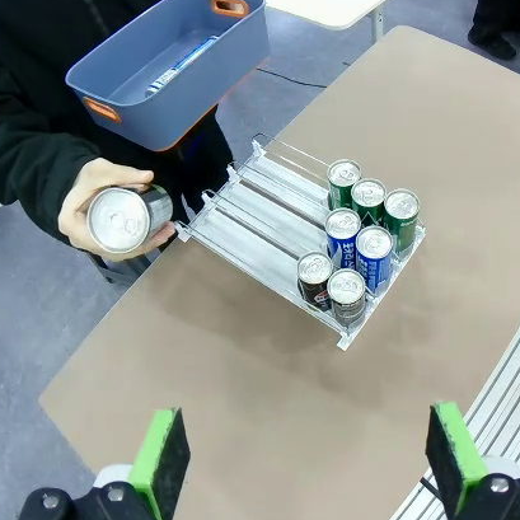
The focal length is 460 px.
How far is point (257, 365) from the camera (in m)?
0.719
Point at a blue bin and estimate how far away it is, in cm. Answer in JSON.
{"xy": [112, 78], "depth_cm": 62.2}
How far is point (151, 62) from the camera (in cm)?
67.0
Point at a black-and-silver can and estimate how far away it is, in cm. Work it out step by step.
Position in the image: (347, 287)
Endpoints: (329, 298), (365, 298)
Size in pixels = 365 - 329 = 36 px
Real size ~ 4.9 cm
Depth = focal length * real size / size in pixels = 460 * 4.9 / 36 = 62.6 cm
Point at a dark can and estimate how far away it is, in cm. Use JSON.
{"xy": [315, 268], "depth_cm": 64.1}
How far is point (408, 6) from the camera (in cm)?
244.1
